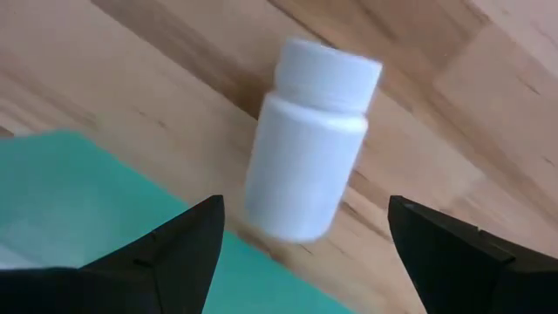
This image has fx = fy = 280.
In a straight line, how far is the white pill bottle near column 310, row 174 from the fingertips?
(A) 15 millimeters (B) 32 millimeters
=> A
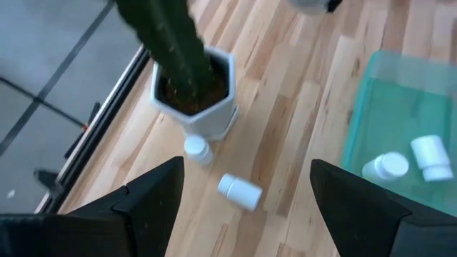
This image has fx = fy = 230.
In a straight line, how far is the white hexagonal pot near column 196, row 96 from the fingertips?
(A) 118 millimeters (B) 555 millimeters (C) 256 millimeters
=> C
